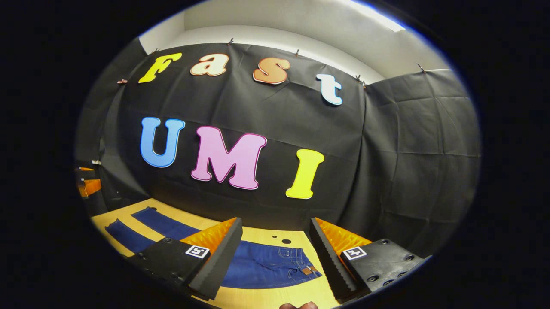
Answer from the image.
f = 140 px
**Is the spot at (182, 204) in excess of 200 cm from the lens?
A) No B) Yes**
A) No

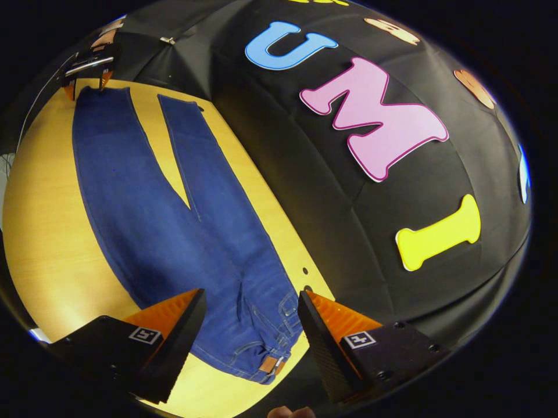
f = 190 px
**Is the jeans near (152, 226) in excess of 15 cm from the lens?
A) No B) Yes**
B) Yes

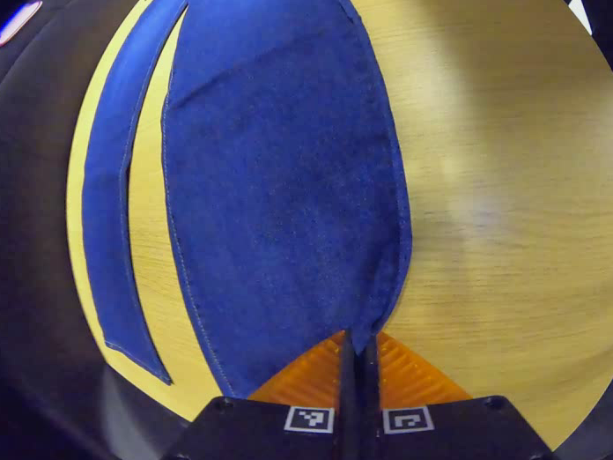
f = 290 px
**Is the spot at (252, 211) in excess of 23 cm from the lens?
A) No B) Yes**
A) No

